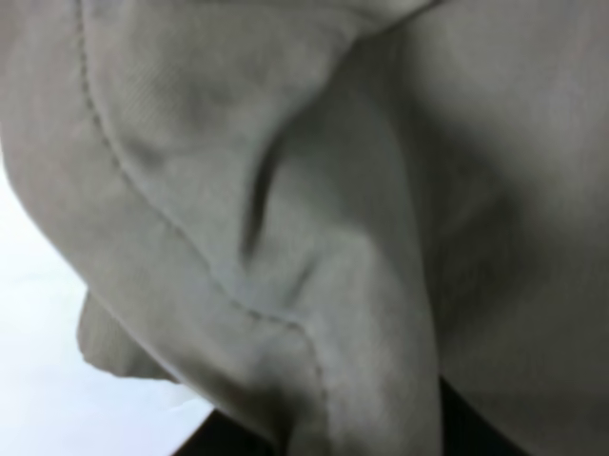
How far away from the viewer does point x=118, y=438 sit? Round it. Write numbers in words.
twenty-one centimetres
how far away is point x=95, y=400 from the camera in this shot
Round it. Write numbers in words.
twenty-one centimetres
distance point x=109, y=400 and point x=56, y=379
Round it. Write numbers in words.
two centimetres
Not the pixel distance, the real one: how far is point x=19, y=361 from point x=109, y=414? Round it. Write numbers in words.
four centimetres
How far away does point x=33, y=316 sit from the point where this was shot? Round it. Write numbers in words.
twenty-one centimetres
